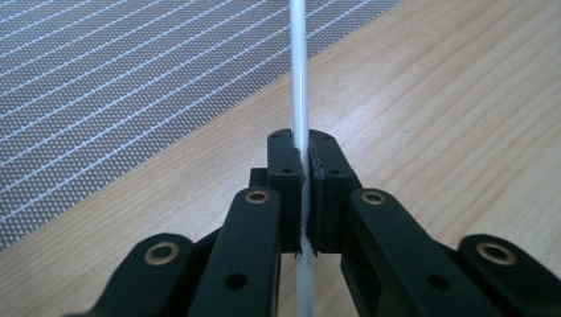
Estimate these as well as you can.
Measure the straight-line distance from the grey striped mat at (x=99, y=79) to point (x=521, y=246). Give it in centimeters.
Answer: 21.7
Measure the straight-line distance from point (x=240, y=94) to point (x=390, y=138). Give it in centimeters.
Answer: 7.9
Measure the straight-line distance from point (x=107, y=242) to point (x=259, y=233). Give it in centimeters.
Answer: 9.3
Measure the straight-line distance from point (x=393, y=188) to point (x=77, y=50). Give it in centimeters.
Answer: 18.2
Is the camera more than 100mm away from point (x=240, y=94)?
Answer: Yes
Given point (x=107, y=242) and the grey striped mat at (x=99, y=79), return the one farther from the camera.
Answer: grey striped mat at (x=99, y=79)
